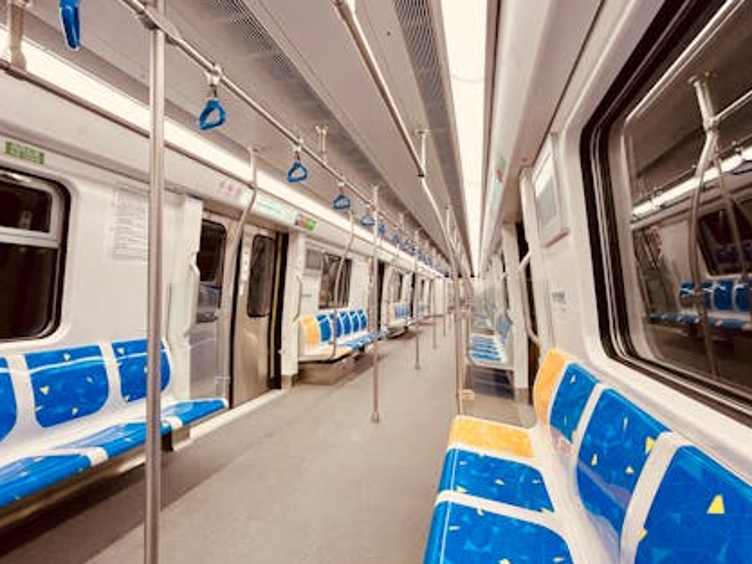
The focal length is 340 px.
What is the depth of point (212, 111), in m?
1.24
